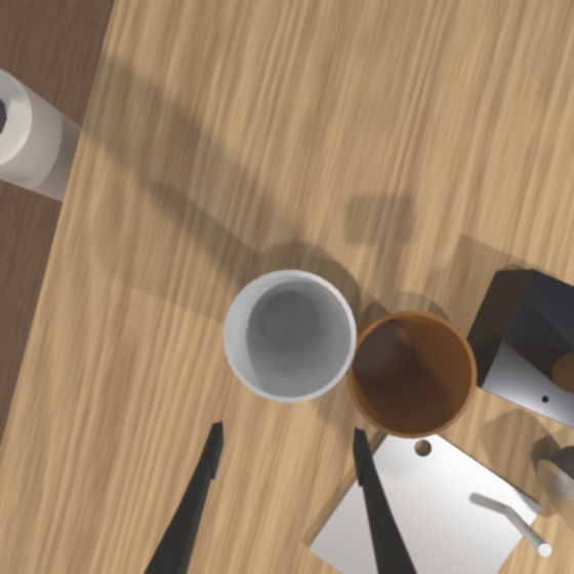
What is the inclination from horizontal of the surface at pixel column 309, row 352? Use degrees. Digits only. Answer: 84
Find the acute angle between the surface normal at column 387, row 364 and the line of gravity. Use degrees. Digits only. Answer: 0
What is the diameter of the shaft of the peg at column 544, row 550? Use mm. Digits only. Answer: 10
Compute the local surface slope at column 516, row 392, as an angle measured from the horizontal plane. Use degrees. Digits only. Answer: 0
